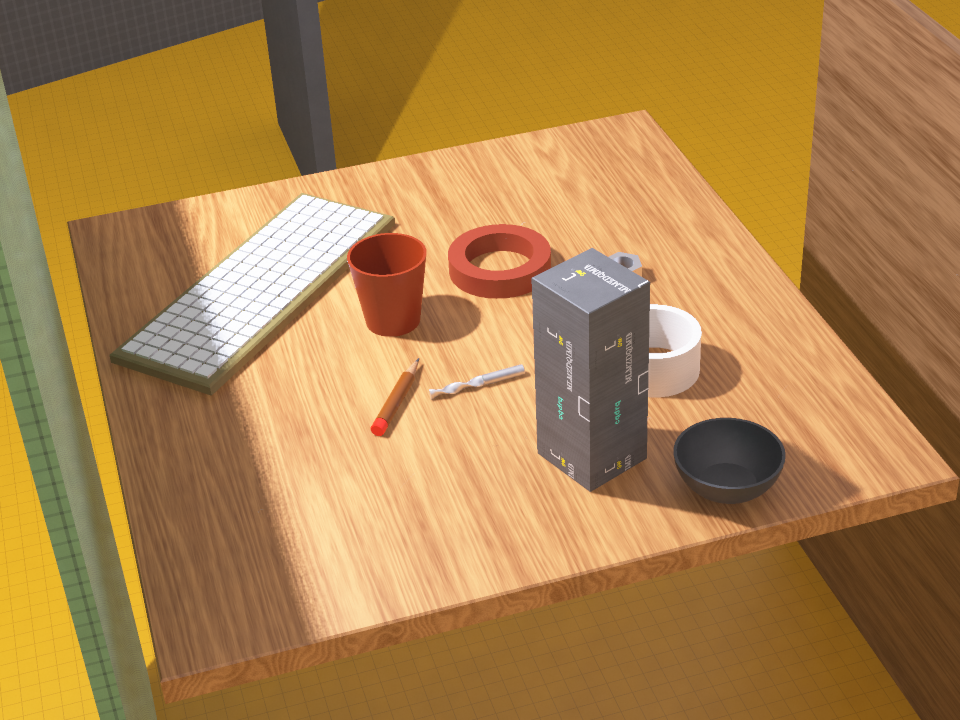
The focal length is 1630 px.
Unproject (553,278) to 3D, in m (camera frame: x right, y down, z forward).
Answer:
(0.064, -0.071, 1.430)

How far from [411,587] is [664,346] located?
1.372 feet

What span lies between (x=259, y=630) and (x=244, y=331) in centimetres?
42.0

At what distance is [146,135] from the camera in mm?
3759

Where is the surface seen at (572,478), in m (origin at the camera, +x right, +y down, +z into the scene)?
(0.086, 0.110, 1.521)

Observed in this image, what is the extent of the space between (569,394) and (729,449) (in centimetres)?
17.4

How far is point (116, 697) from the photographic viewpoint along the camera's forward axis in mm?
1326

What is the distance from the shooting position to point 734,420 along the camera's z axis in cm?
151.9

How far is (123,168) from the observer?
3.640m

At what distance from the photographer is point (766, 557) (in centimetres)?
255.5

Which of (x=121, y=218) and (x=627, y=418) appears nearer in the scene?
(x=627, y=418)

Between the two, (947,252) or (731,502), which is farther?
(947,252)

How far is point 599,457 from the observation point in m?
1.490

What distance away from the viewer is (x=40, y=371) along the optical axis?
1.210m

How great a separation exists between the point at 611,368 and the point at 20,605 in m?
1.434

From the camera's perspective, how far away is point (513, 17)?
417.5cm

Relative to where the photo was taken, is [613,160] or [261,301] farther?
[613,160]
